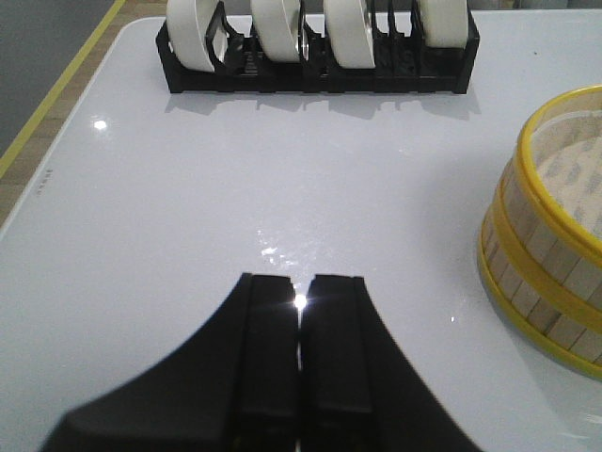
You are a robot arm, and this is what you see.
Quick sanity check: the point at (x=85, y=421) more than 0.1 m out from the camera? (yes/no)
No
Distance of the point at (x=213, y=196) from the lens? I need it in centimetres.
About 50.9 cm
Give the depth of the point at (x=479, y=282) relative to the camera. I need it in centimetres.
About 42.3 cm
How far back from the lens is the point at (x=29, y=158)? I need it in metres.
About 1.726 m
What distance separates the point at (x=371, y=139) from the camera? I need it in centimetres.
About 56.2 cm
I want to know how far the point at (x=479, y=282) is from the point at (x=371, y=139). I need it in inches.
About 8.6 in
